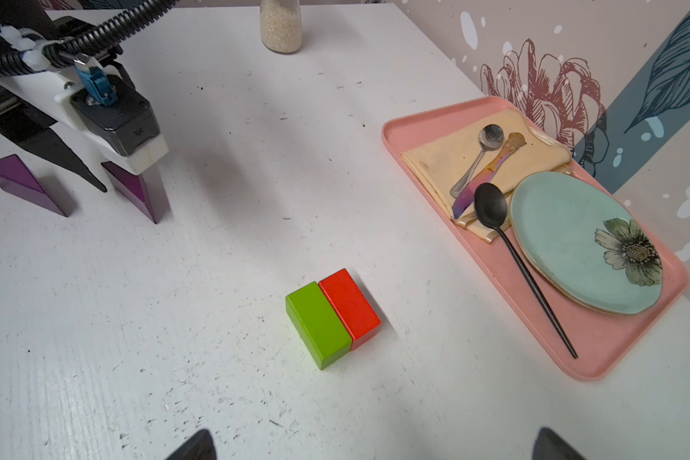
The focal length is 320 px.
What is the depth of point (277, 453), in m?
0.239
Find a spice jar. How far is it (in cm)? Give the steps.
Location: (280, 9)
Opposite edges: (260, 16), (300, 16)
Size in pixels = 300 − 260 = 40 px
Physical size ≈ 5.8 cm
Depth = focal length × physical size ÷ size in pixels = 320 × 5.8 ÷ 40 = 46.4 cm
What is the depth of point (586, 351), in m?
0.334
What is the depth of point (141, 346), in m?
0.256
